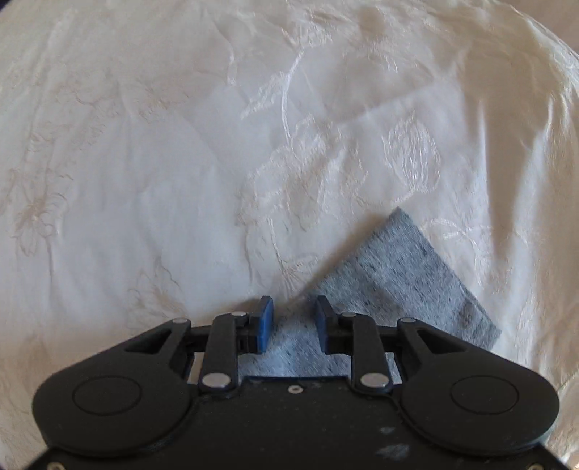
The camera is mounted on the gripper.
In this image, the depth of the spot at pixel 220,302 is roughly 13.0 cm.
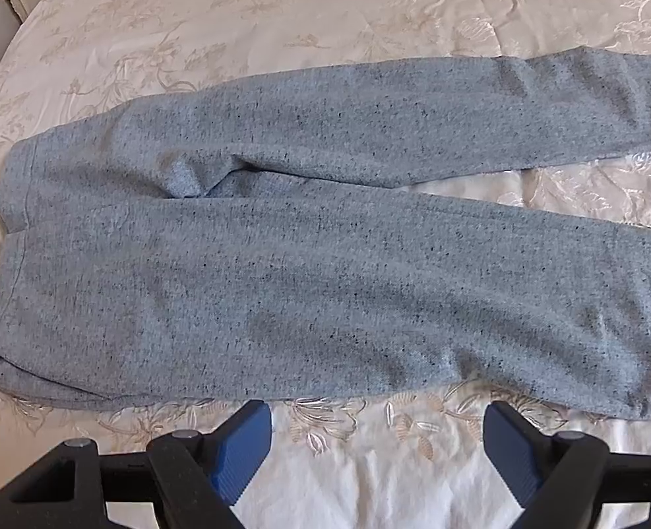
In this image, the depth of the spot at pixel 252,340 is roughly 37.0 cm.
